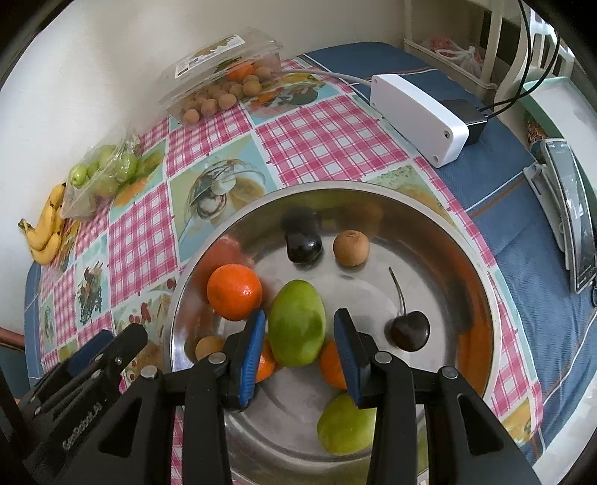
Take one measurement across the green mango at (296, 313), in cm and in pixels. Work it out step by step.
True size: about 5.5 cm
Edge pixels: (296, 279), (296, 367)
Size in pixels = 367 - 279 = 88 px
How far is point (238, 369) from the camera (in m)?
0.072
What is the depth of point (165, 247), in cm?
20.8
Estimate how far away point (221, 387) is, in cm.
6.6
